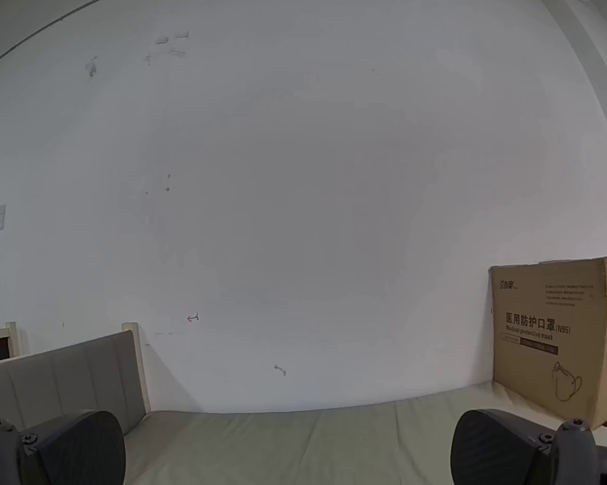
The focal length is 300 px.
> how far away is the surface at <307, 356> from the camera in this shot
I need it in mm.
Roughly 1076 millimeters.
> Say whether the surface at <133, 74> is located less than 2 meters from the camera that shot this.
Yes.
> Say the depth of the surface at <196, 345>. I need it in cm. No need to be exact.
Roughly 108 centimeters.
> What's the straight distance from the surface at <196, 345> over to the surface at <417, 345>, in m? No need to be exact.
Roughly 0.89 meters.
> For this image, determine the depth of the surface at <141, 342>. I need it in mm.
Roughly 1074 millimeters.
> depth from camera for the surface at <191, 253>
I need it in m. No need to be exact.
Roughly 1.13 meters.
